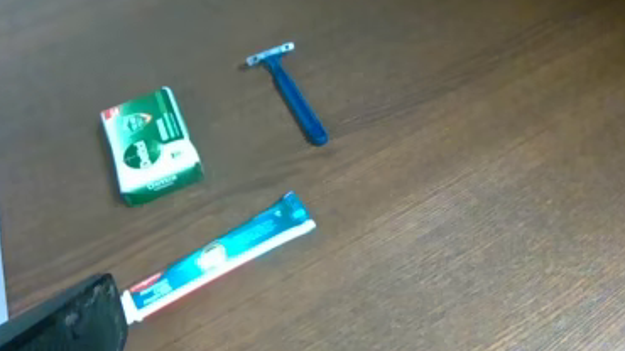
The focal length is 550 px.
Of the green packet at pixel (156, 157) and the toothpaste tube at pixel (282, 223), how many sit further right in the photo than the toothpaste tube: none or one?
none
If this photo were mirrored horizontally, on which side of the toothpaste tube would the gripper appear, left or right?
left
